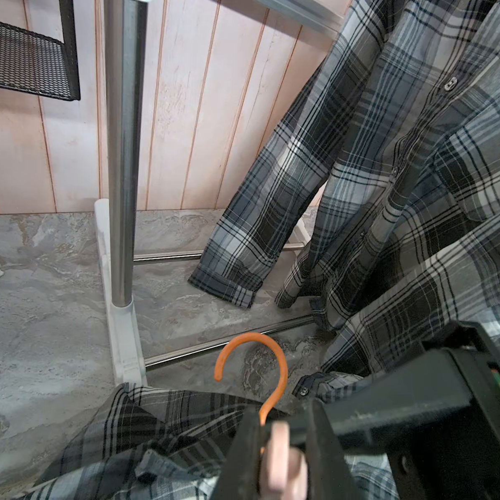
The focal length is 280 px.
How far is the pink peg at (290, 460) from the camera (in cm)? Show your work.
Actual size: about 1.0 cm
Endpoints: (262, 460), (306, 460)
Size in the image = 306 - 262 = 44 px
Depth = focal length * actual size / size in the image = 280 * 1.0 / 44 = 6.4 cm
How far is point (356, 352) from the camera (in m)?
0.42
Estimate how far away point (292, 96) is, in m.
0.52
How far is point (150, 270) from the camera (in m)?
0.46
